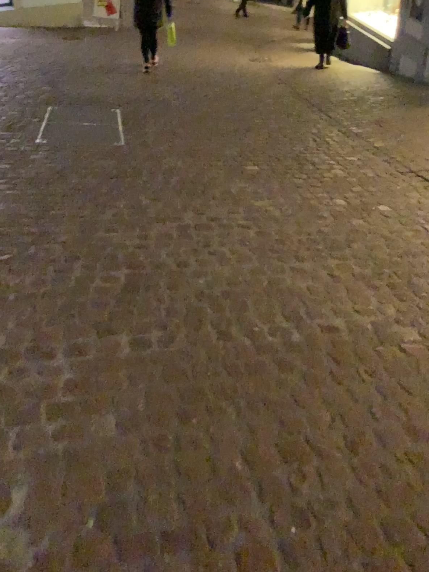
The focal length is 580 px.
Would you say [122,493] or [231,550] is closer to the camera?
[231,550]

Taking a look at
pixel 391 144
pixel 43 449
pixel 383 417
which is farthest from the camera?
pixel 391 144

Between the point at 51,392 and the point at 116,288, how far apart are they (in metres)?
0.70

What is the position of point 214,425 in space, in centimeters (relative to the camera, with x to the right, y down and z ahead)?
(0, 42, 178)

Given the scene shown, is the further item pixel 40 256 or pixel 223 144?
pixel 223 144

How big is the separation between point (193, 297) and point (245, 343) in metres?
0.38

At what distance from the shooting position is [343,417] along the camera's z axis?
185cm

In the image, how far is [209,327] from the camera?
227cm

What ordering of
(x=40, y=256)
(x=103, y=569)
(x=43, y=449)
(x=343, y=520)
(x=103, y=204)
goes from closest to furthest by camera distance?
(x=103, y=569) < (x=343, y=520) < (x=43, y=449) < (x=40, y=256) < (x=103, y=204)

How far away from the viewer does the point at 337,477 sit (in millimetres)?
1631

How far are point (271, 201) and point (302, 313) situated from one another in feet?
4.12

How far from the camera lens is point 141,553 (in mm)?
1394

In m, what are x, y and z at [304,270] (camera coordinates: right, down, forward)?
(0.43, -0.08, 2.72)

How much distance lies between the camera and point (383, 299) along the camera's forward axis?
253 cm

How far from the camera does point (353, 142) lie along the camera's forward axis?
4831 millimetres

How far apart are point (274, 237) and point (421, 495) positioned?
1.68 metres

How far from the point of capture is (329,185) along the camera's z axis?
12.6 feet

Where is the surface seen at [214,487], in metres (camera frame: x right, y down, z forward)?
(0.00, 0.54, 1.56)

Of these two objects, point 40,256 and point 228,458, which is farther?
point 40,256

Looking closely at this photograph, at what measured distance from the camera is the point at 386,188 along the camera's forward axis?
3889mm

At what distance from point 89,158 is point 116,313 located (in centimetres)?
206

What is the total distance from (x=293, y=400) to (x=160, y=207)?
1.72 meters

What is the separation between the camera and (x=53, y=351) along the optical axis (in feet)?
6.78
